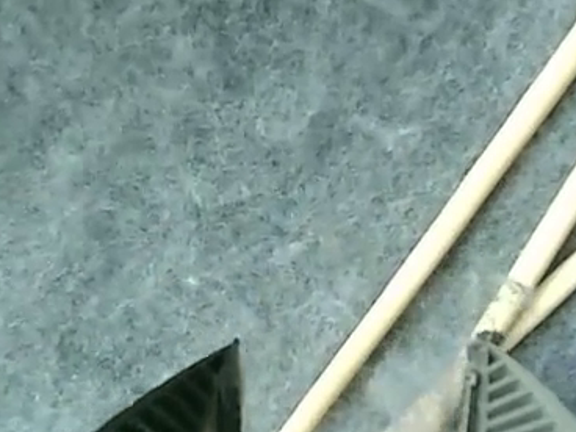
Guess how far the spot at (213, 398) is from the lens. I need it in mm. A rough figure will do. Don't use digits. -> One hundred thirteen millimetres
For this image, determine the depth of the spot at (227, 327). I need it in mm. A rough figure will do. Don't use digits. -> One hundred fifty-one millimetres
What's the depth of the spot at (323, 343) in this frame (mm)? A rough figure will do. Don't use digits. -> One hundred fifty millimetres
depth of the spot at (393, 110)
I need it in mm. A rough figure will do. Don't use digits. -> One hundred thirty-eight millimetres
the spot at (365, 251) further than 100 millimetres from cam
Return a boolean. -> True
